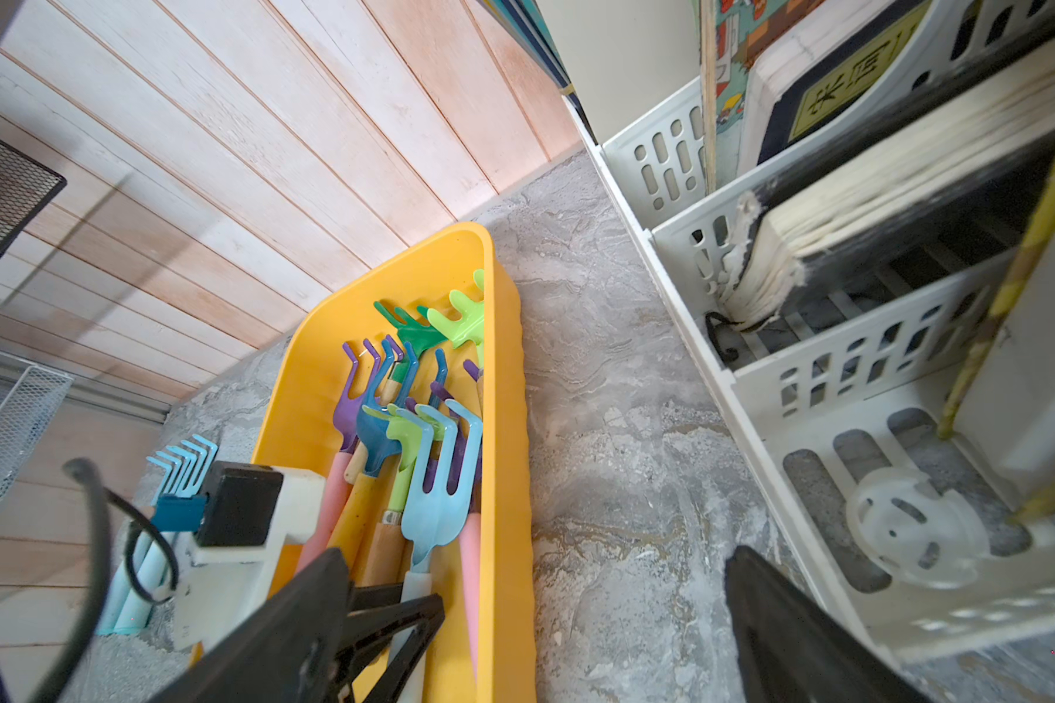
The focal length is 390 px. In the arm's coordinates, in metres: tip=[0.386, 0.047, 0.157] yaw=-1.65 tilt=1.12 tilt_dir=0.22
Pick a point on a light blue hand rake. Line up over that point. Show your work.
Light blue hand rake: at (435, 504)
Going straight down, the gripper lands at: (690, 598)
Gap right in the picture: about -0.151 m
Gap up in the picture: about 0.051 m
Picture right, in the arm's axes = (cos(yaw), sin(yaw)) = (cos(-1.65), sin(-1.65)) = (-0.079, -0.997)
Picture up, in the arm's axes = (-sin(yaw), cos(yaw)) = (0.997, -0.079)
Move = gap right * picture right + gap up * picture up = -0.151 * (-0.079, -0.997) + 0.051 * (0.997, -0.079) = (0.063, 0.147) m
Target = tip + move = (0.386, 0.047) + (0.063, 0.147) = (0.449, 0.194) m
Length of the move = sqrt(0.063^2 + 0.147^2) = 0.160 m
Lined up to begin with (within 0.02 m)? 0.160 >= 0.02, so no
